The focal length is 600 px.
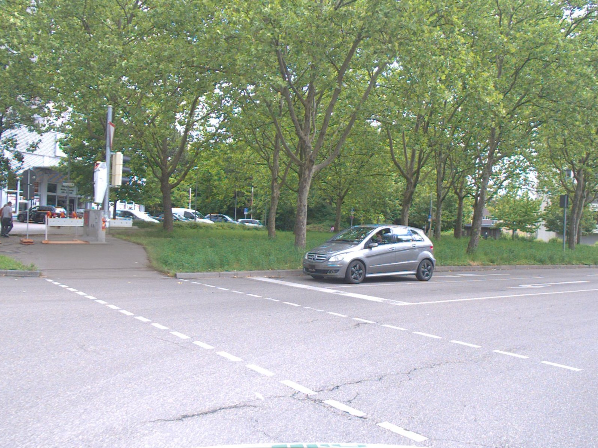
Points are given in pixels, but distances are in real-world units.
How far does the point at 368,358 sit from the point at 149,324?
3.46 metres

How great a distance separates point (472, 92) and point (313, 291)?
9.10 meters

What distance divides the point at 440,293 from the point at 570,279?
8.18 m

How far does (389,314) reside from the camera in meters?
10.7

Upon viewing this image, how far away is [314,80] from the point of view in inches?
677

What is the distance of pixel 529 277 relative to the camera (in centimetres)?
2035

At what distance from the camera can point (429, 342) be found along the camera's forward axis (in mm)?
8314

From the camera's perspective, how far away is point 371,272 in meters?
16.9

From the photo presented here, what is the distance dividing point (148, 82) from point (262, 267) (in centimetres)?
697

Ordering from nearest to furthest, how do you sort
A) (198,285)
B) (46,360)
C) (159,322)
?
(46,360), (159,322), (198,285)

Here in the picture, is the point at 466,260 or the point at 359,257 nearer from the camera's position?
the point at 359,257

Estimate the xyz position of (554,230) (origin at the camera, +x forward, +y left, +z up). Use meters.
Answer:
(69.65, -29.22, -0.73)

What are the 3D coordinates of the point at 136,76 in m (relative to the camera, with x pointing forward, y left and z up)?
(17.64, 4.76, 4.15)

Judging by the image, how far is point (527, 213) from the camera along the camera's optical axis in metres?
68.2

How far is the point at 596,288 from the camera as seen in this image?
1709 cm

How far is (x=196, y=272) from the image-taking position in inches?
649

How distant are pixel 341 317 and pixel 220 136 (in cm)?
2744

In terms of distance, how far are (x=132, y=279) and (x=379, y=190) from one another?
46576 mm

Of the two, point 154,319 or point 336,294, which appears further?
point 336,294

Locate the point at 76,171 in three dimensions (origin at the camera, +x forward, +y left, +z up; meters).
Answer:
(37.20, 13.79, 3.11)

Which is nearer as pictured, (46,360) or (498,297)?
(46,360)

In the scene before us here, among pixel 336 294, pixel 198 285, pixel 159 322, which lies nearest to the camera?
pixel 159 322

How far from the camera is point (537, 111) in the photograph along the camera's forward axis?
2485cm
